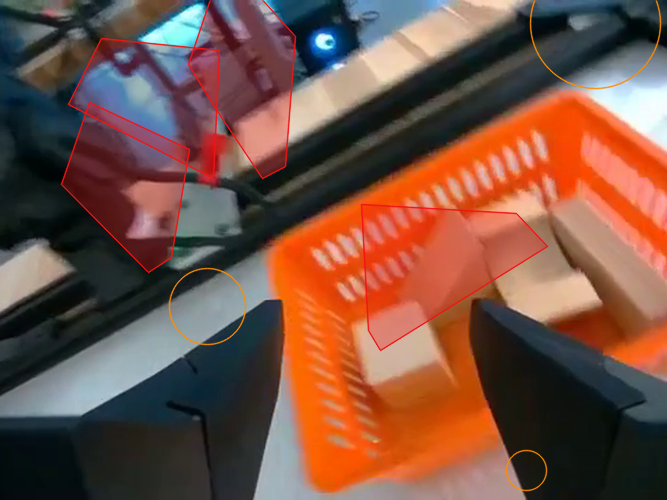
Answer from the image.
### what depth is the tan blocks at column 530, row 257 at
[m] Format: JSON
{"estimate_m": 0.21}

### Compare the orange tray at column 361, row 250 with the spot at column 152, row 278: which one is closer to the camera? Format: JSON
{"estimate": "orange tray at column 361, row 250"}

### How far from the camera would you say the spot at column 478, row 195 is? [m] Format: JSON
{"estimate_m": 0.24}

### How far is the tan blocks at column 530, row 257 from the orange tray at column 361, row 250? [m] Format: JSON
{"estimate_m": 0.09}

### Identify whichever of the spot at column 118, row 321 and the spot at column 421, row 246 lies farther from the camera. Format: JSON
{"estimate": "spot at column 118, row 321"}

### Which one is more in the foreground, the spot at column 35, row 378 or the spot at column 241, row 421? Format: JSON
{"estimate": "spot at column 241, row 421"}

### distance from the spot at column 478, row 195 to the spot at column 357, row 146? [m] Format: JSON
{"estimate_m": 0.17}

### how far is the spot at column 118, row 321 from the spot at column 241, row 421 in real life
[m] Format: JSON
{"estimate_m": 0.32}

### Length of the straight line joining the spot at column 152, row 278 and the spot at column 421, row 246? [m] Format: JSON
{"estimate_m": 0.20}

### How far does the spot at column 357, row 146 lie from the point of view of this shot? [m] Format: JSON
{"estimate_m": 0.38}

